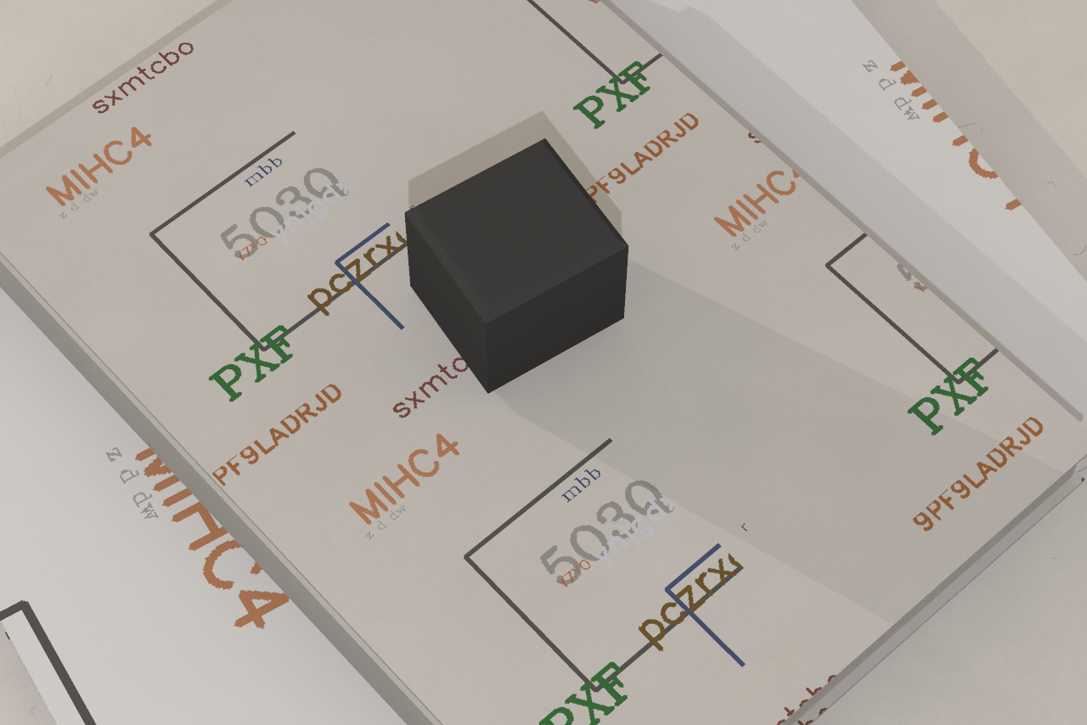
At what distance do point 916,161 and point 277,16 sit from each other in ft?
0.44

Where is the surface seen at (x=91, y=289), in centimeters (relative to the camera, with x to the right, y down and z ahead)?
(-8.6, -1.4, 48.1)

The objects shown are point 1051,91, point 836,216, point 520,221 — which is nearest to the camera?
point 520,221

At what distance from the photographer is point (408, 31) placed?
511 mm

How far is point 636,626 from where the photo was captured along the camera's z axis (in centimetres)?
44.7

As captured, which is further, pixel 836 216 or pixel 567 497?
pixel 836 216

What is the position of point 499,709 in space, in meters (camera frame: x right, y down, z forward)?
(-0.008, 0.060, 0.439)

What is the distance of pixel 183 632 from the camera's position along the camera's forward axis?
1.523 feet

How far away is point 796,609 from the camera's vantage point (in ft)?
1.47

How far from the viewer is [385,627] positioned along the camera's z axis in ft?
1.47

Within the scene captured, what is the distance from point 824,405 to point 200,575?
0.12 meters

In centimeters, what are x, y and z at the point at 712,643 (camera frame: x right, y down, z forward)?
(3.0, 5.0, 44.6)

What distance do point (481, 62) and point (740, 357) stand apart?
0.08 meters

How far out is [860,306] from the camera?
18.89 inches

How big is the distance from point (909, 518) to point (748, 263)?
0.199 ft

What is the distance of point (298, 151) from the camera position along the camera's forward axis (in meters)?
0.50

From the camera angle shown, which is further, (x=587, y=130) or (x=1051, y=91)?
(x=1051, y=91)

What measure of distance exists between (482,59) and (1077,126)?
0.13 m

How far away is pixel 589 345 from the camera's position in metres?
0.47

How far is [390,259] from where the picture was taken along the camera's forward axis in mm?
485

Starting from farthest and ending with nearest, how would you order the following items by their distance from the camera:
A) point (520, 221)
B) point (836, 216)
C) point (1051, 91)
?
point (1051, 91) → point (836, 216) → point (520, 221)

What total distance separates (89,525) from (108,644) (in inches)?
0.98

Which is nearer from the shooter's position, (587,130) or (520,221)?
(520,221)
